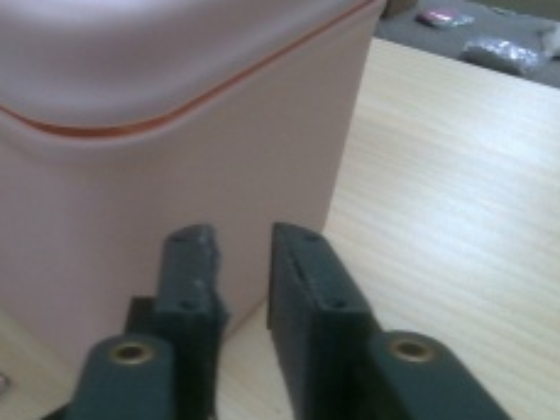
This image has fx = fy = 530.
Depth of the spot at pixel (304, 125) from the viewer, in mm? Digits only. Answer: 194
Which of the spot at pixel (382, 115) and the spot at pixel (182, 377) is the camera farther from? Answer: spot at pixel (382, 115)
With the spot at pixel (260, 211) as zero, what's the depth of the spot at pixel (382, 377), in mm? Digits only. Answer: -130
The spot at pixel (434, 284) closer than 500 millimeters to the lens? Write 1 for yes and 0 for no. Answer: 1
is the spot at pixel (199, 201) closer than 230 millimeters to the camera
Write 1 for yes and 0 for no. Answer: 1
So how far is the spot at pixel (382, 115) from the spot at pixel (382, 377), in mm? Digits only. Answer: 340
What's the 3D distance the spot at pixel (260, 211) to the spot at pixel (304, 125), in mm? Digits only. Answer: 34
